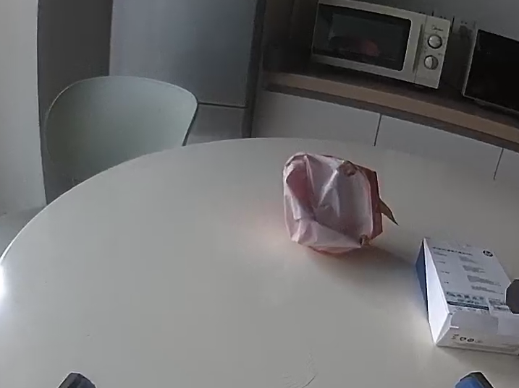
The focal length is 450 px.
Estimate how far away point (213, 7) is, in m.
1.171
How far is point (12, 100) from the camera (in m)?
1.319
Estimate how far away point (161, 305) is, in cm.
31.5
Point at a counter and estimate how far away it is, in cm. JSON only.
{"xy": [196, 358], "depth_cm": 27.4}
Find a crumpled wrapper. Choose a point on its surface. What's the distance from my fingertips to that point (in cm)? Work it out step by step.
Where the fingertips would meet: pixel (274, 373), depth ~ 13.1 cm
Crumpled wrapper: pixel (330, 203), depth ~ 38.0 cm
Forward = object depth - fingertip depth = 38.0 - 13.1 = 24.9 cm
Right of the fingertips ~ 4.8 cm
Down from the fingertips ~ -8.1 cm
Total distance = sqrt(forward**2 + right**2 + down**2) = sqrt(24.9**2 + 4.8**2 + (-8.1)**2) = 26.6 cm
